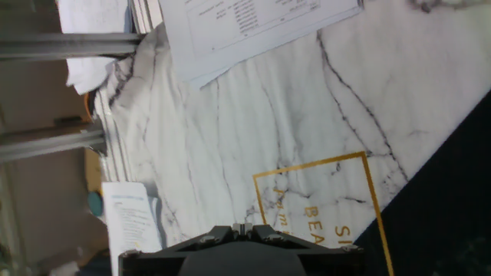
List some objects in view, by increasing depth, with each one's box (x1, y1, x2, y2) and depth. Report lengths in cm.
white cloth: [107, 0, 491, 245], 35.1 cm
white printed paper: [160, 0, 362, 80], 50.5 cm
white printed paper: [103, 182, 162, 275], 75.2 cm

